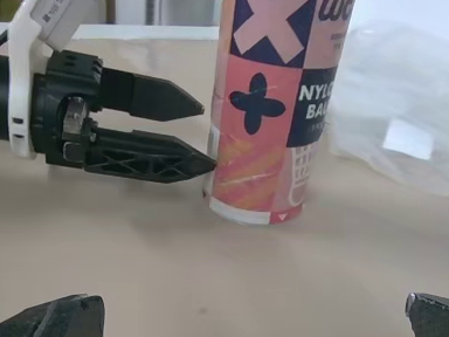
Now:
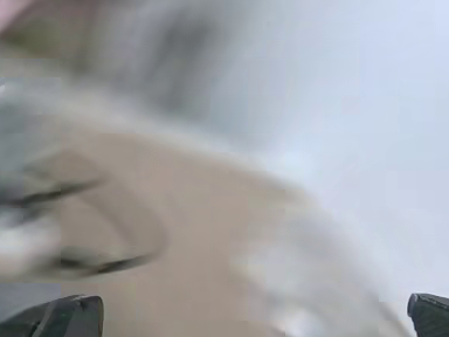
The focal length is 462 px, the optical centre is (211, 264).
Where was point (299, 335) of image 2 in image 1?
[427, 158]
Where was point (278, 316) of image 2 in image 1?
[391, 144]
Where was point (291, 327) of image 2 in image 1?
[412, 152]
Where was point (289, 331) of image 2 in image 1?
[411, 157]
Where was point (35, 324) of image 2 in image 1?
on the gripper
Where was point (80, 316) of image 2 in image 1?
on the gripper
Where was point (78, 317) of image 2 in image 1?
on the gripper
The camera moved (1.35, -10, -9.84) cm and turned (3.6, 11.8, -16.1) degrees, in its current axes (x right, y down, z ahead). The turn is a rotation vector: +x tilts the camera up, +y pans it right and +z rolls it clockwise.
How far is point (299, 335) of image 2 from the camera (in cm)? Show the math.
Match in image 1: (427, 158)
Lens distortion: small
Without the rotation = (427, 158) rotated by (-3.6, -11.8, 16.1) degrees = (334, 240)
Shift in y = 240 - 335 = -95 px
Pixels from centre = 240 - 264 = -24 px
Depth = (focal length * move down - pixels from centre * move ahead) / shift = (462 * (-10) - (-24) * (-9.84)) / (-95) = (-4620 - 236.16) / (-95) = -4856.16 / (-95) = 51.1 cm
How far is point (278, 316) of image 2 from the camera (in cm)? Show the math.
Match in image 1: (391, 144)
Lens distortion: small
Without the rotation = (391, 144) rotated by (-3.6, -11.8, 16.1) degrees = (308, 218)
Shift in y = 218 - 316 = -98 px
Pixels from centre = 218 - 264 = -46 px
Depth = (focal length * move down - pixels from centre * move ahead) / shift = (462 * (-10) - (-46) * (-9.84)) / (-98) = (-4620 - 452.64) / (-98) = -5072.64 / (-98) = 51.8 cm
